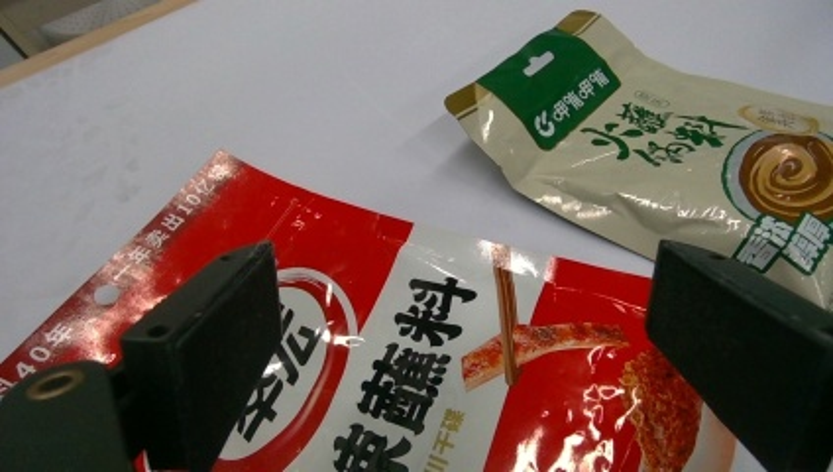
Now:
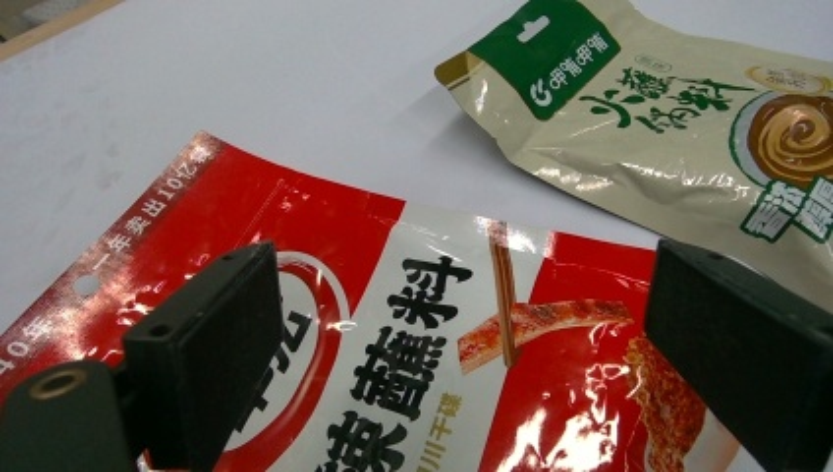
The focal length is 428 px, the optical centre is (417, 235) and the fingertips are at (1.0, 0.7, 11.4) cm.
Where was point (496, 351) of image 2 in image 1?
[498, 369]
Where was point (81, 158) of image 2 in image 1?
[102, 171]
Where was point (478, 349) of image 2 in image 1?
[481, 367]
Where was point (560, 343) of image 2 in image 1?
[560, 363]
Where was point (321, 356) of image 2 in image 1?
[329, 371]
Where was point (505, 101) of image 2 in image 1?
[511, 131]
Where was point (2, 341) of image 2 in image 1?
[25, 346]
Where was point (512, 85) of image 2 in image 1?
[517, 116]
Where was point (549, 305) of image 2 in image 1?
[549, 327]
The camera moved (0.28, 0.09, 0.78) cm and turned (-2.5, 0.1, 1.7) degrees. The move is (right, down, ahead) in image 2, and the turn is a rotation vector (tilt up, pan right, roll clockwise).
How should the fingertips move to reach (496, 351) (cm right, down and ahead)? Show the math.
In image 1: (498, 369)
Lens distortion: small
Corrected for the turn = (498, 369) rotated by (2.5, -0.1, -1.7) degrees = (500, 346)
Parallax in y = 346 - 351 = -5 px, too small to triangulate
Estimated depth ≈ 12.6 cm
Right of the camera = (x - centre x) * depth / focal length = (496 - 417) * 12.6 / 428 = 2.3 cm
Down from the camera = (y - centre y) * depth / focal length = (351 - 235) * 12.6 / 428 = 3.4 cm
Offset = (right, down, depth) - fingertips = (2.3, 3.4, 12.6) - (1.0, 0.7, 11.4) = (1.3, 2.7, 1.2) cm
Between the fingers? no
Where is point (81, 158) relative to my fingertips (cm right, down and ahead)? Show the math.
In image 1: (102, 171)
Lens distortion: small
Corrected for the turn = (102, 171) rotated by (2.5, -0.1, -1.7) degrees = (97, 161)
Parallax in x = 97 - 81 = 16 px
Pixels from centre = 97 - 417 = -320 px
Depth = (focal length * move right - pixels from centre * move ahead) / parallax = (428 * 0.28 - (-320) * 0.78) / 16 = (119.84 - (-249.6)) / 16 = 369.44 / 16 = 23.1 cm
Right of the camera ≈ -18.3 cm
Down from the camera ≈ -4.2 cm
Offset = (right, down, depth) - fingertips = (-18.3, -4.2, 23.1) - (1.0, 0.7, 11.4) = (-19.3, -4.9, 11.7) cm
Between the fingers? no
